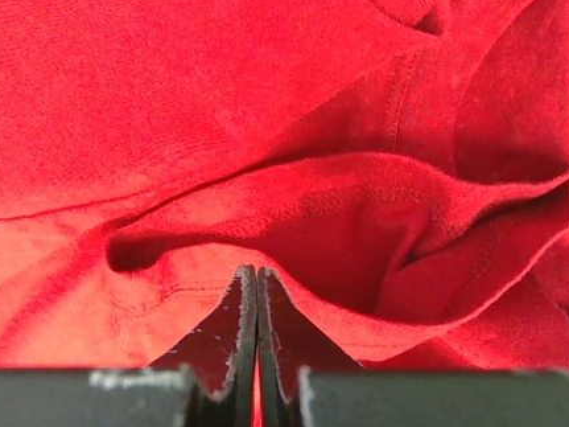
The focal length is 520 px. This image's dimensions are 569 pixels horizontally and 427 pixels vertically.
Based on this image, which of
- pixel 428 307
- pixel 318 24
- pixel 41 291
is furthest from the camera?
pixel 41 291

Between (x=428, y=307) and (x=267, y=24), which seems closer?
(x=267, y=24)

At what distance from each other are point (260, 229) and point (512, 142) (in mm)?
89

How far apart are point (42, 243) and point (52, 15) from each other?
0.254 feet

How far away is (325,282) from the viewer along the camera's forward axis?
0.191 meters

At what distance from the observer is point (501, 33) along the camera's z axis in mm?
160

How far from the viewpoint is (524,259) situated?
0.511ft

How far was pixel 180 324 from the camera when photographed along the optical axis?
197mm

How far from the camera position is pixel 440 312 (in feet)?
0.539

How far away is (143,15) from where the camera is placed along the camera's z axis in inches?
5.89

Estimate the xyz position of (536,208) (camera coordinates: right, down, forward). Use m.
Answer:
(0.079, -0.002, 0.166)

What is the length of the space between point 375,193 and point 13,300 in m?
0.145

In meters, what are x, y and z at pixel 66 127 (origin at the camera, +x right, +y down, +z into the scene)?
(-0.068, -0.027, 0.159)

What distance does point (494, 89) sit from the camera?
16.9cm

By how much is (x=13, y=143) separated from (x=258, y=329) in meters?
0.110

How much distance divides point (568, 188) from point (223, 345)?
12.6 centimetres

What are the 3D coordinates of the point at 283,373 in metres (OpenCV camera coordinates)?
(0.000, 0.023, 0.076)

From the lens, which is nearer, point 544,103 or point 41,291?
point 544,103

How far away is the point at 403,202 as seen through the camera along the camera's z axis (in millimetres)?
176

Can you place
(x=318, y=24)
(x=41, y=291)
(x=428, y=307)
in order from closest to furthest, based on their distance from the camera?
(x=318, y=24), (x=428, y=307), (x=41, y=291)

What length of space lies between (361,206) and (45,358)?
0.142 m

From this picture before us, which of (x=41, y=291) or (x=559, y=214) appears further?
(x=41, y=291)

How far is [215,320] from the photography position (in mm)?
102
